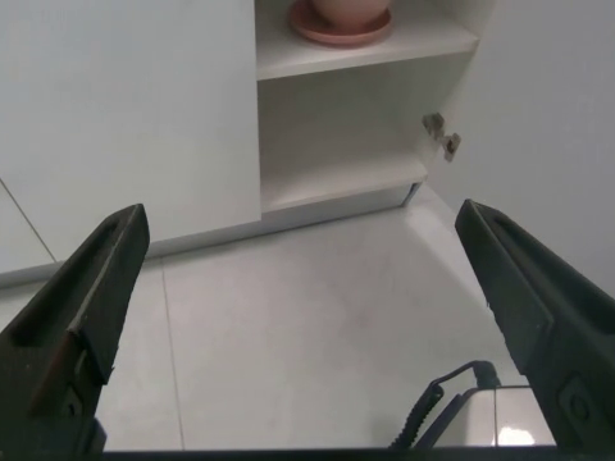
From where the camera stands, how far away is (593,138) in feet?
1.883

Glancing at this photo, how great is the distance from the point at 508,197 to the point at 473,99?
0.586 feet

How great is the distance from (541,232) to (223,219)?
1.760 feet

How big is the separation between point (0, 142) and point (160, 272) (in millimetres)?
394

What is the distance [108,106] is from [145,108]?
0.157ft

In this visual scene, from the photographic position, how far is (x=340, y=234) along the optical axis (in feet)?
3.092

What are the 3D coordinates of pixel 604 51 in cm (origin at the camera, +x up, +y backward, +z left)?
(21.7, -53.5, -35.9)

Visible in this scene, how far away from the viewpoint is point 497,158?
0.728 meters

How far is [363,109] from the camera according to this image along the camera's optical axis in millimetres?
1029

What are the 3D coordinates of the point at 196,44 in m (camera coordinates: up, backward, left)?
(0.236, -0.522, 0.139)

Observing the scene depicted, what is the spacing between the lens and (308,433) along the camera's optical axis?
678 mm

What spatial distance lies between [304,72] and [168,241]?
1.435ft

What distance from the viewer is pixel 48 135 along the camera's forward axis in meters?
0.542

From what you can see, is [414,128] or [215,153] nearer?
[215,153]

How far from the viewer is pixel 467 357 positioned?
0.781 metres

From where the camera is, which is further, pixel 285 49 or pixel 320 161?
pixel 320 161

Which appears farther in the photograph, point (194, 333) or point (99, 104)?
point (194, 333)

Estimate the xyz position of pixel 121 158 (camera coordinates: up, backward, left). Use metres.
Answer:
(0.108, -0.607, 0.277)

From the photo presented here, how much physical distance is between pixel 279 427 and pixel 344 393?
0.124 metres

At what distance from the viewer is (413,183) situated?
3.207 feet

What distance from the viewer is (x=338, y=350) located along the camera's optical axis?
2.549ft
